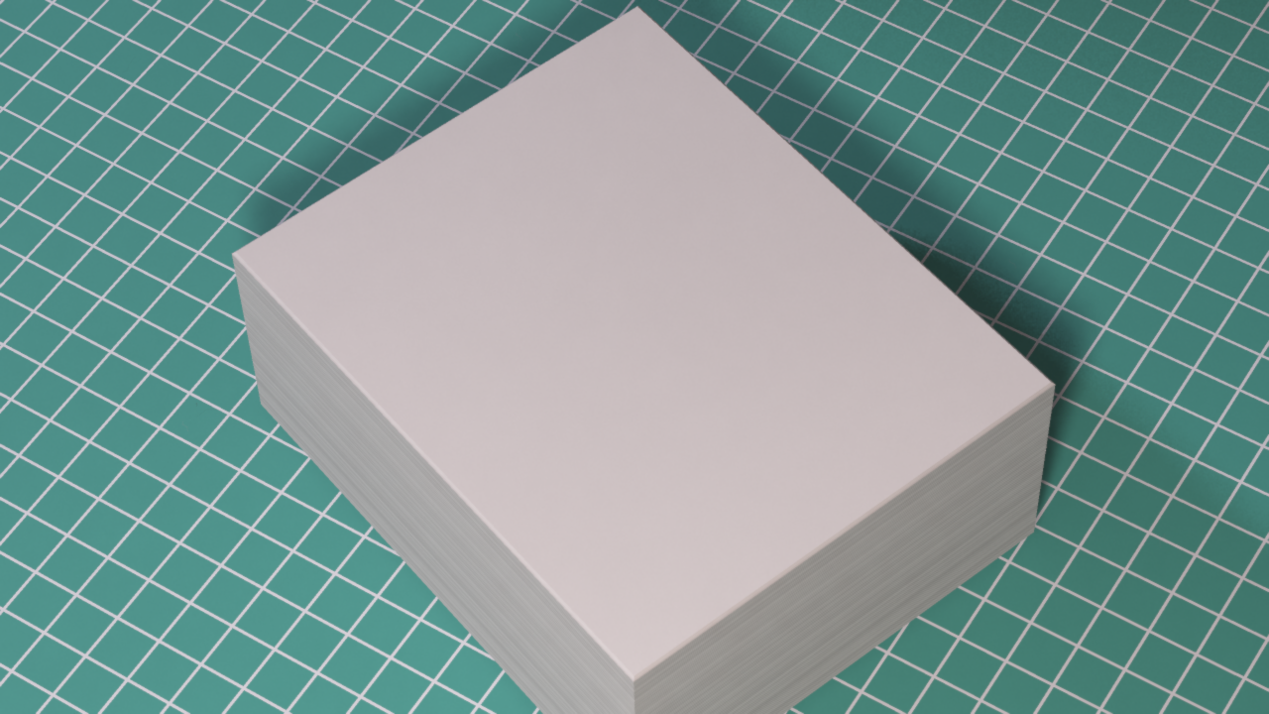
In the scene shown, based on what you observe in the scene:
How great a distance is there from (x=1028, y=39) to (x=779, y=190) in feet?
0.495

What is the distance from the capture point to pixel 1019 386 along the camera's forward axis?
31.08 inches

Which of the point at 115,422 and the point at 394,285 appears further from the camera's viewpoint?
the point at 115,422

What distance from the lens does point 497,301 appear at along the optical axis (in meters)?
0.808

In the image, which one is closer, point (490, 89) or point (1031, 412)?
point (1031, 412)

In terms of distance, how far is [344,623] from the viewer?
832 millimetres

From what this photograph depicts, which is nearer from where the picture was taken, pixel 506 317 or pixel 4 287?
pixel 506 317

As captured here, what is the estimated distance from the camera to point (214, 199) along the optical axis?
3.007 ft

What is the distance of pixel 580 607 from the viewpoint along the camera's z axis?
29.70 inches

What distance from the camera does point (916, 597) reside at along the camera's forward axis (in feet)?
2.692

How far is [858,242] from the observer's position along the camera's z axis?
81.7cm

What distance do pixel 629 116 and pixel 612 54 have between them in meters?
0.022

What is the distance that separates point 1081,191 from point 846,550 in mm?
183

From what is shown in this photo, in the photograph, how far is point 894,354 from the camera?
0.796 meters

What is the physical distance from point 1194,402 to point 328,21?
10.99 inches

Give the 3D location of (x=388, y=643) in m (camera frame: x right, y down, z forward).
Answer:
(-0.063, 0.073, 0.828)

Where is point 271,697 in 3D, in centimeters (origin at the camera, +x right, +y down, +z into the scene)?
(-9.2, 8.6, 82.0)
